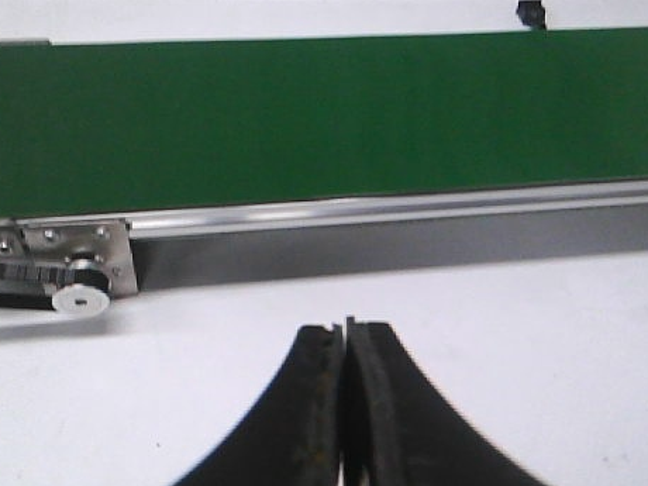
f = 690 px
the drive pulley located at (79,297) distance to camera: 361 mm
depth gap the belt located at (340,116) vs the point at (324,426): 325 mm
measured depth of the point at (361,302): 411 mm
